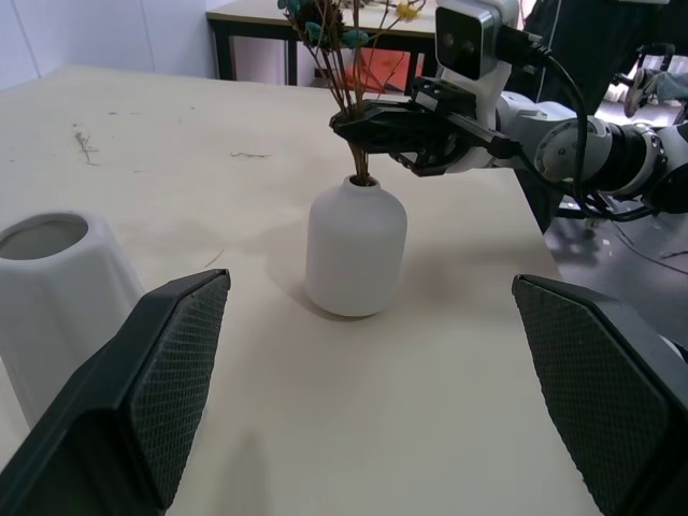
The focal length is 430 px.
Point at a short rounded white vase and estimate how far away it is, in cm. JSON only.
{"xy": [357, 223], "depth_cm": 27.5}
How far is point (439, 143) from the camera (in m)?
0.285
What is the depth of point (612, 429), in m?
0.067
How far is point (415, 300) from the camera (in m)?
0.332
